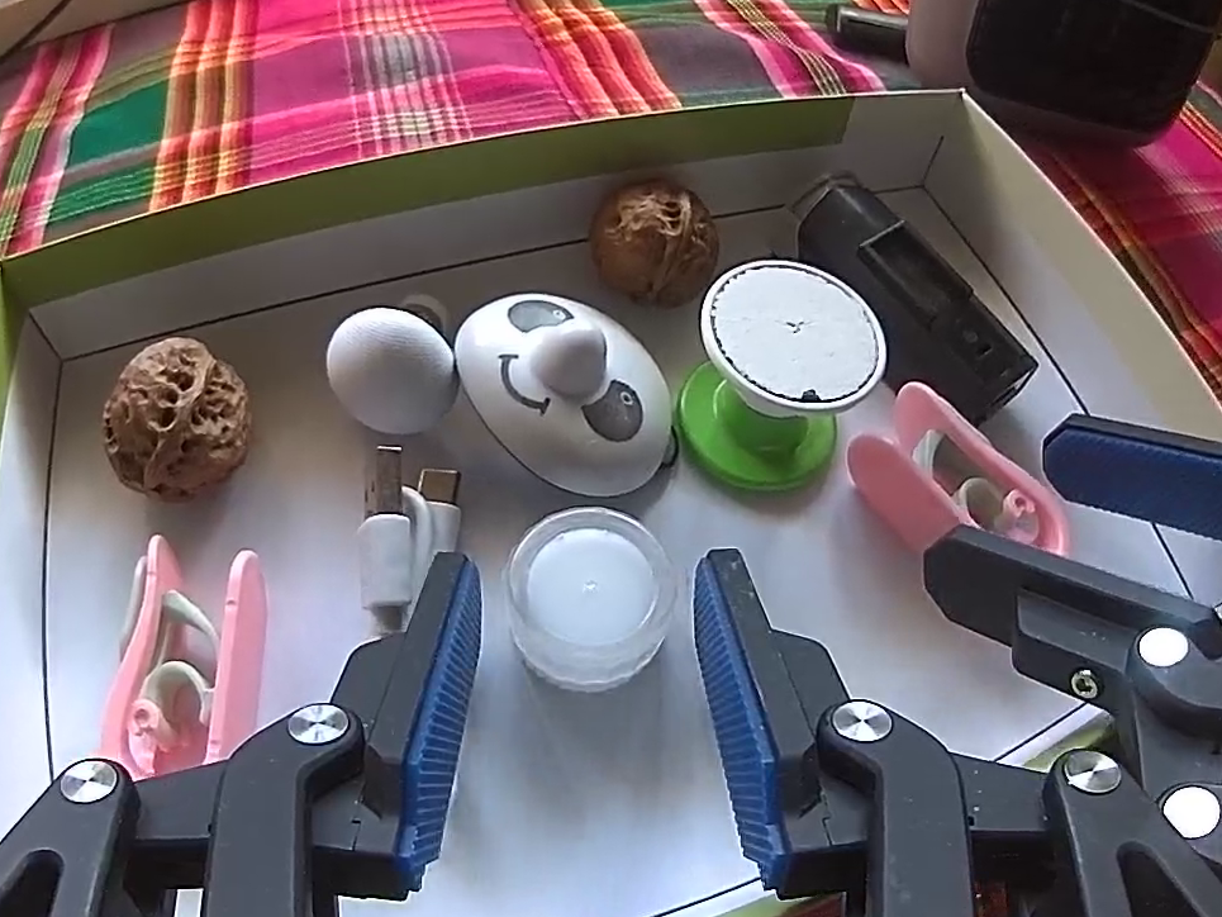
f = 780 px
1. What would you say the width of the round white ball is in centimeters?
2.4 cm.
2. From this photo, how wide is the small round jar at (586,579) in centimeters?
2.6 cm.
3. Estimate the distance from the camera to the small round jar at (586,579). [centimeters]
11.9 cm.
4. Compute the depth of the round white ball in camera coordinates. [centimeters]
13.7 cm.
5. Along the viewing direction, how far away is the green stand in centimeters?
14.9 cm.
